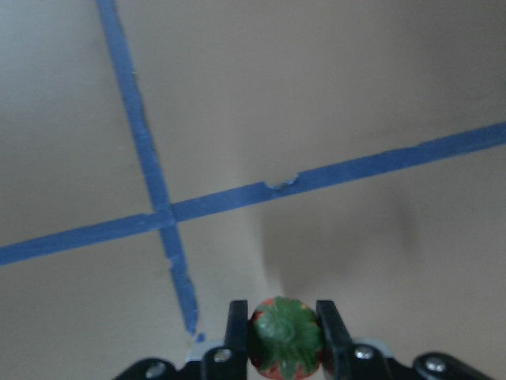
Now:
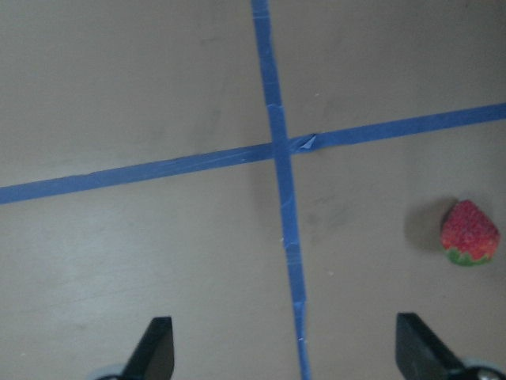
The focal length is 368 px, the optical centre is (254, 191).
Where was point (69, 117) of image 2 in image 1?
[388, 74]
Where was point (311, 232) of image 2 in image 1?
out of view
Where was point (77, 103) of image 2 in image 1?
[398, 55]
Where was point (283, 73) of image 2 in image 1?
out of view
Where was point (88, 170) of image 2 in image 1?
[411, 141]
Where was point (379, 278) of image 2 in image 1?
out of view
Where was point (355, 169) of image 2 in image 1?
out of view
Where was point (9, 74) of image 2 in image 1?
[315, 29]
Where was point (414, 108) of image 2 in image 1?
out of view
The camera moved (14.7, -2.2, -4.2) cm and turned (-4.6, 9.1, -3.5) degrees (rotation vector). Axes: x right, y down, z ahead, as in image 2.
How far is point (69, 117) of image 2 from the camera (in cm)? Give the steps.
Same point in image 1: (388, 74)
Lens distortion: small
Corrected for the turn = (388, 74) rotated by (4.6, -9.1, 3.5) degrees = (335, 53)
Disparity in x = 335 - 69 = 266 px
Pixels from centre = 335 - 254 = 81 px
Depth = (focal length * move right - pixels from centre * move ahead) / disparity = (368 * 14.7 - 81 * (-4.2)) / 266 = (5409.6 - (-340.2)) / 266 = 5749.8 / 266 = 21.6 cm
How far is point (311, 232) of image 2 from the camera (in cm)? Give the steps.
Same point in image 1: out of view, so can't triangulate
Estimated depth: about 23.7 cm
